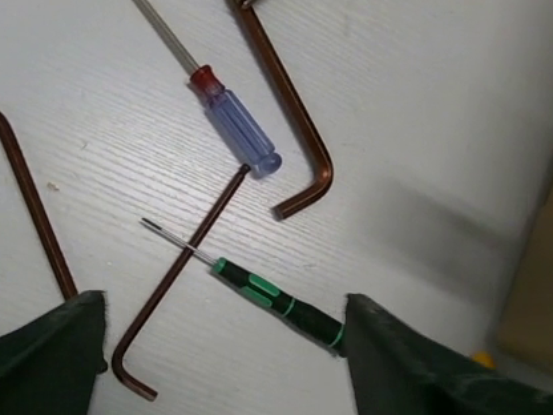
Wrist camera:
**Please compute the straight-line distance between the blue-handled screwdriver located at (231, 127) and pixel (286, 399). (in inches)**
6.6 in.

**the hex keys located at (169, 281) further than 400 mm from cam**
No.

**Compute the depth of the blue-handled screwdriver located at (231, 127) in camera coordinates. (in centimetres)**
31.0 cm.

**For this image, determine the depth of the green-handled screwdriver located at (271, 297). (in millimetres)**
302 mm.

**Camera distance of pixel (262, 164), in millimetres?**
312 mm.

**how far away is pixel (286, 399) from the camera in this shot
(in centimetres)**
31.0 cm.

